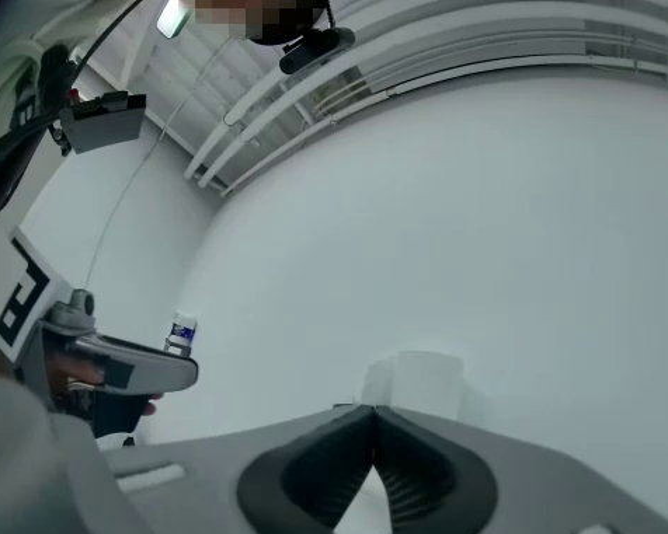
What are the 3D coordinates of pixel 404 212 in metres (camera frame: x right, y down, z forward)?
(0.183, -0.149, 0.538)

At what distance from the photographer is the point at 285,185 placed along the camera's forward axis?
1.310m

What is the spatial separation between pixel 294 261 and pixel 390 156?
0.540m

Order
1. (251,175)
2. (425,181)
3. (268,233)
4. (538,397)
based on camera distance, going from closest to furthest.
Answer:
(538,397)
(425,181)
(268,233)
(251,175)

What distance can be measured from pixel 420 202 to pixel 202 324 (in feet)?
3.548

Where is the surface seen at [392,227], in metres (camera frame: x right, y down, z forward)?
(0.147, -0.104, 0.533)

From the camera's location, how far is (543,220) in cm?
29.6

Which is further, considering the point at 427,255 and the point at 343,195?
the point at 343,195

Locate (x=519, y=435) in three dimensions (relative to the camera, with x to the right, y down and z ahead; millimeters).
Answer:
(241, 220, 157)

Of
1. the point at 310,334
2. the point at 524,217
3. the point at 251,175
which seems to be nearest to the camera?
the point at 524,217

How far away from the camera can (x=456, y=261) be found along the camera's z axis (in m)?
0.370

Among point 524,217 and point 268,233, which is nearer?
point 524,217

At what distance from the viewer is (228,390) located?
1.900ft

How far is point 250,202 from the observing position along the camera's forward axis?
1.643 meters

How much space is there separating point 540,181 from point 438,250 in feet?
1.024

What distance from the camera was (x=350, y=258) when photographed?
0.559m

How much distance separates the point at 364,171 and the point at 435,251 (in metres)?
0.537

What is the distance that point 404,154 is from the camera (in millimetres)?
724

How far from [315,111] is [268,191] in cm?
69.8

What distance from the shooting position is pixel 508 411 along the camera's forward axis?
0.609 ft

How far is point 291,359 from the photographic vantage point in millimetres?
485

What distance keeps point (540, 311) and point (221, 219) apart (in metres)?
2.452

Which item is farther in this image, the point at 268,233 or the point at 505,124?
the point at 268,233
